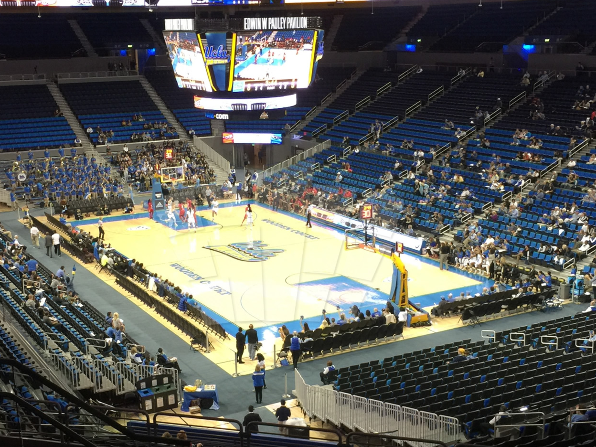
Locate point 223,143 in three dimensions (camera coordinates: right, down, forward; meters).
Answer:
(-5.10, -5.49, 50.92)

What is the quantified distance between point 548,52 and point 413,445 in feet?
119

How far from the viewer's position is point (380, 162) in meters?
42.3

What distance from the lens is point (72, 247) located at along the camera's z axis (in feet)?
108

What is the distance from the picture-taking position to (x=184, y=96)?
183 ft

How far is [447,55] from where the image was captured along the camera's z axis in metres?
51.6

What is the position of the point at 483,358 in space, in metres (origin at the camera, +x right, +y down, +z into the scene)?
(4.60, 3.36, 18.58)

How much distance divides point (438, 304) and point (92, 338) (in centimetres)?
1164

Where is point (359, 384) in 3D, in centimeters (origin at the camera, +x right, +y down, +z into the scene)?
(142, 372, 1720)

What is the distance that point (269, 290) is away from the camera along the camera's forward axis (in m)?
27.0

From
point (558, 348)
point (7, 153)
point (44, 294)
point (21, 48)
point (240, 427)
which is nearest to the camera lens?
point (240, 427)

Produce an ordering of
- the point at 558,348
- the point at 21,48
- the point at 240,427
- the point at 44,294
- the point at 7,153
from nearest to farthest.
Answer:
the point at 240,427 → the point at 558,348 → the point at 44,294 → the point at 7,153 → the point at 21,48

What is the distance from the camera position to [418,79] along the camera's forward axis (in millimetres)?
51014

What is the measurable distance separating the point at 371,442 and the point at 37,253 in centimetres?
2173

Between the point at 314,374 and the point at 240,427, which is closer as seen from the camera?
the point at 240,427

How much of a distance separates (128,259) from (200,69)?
8200 mm

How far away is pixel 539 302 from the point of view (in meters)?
25.2

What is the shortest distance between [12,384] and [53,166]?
34.0 metres

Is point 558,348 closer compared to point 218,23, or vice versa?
point 558,348

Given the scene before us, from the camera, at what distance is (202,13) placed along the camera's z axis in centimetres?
5535

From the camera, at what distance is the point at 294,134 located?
50.7 metres

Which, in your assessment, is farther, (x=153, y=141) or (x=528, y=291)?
(x=153, y=141)

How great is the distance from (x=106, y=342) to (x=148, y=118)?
35.0m
